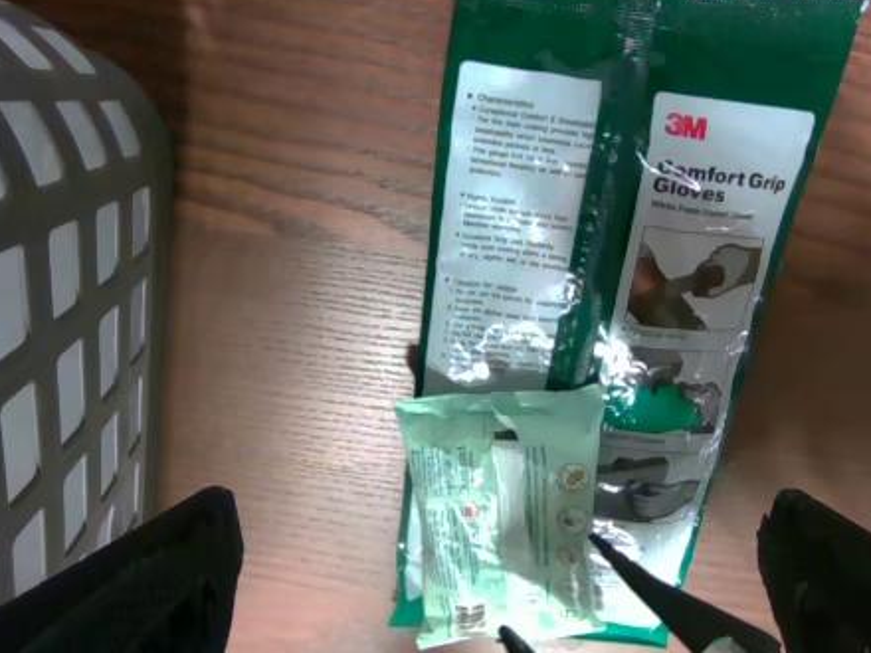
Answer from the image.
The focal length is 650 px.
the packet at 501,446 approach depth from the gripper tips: 13.4cm
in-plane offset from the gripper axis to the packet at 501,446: 0.4cm right, then 9.4cm down
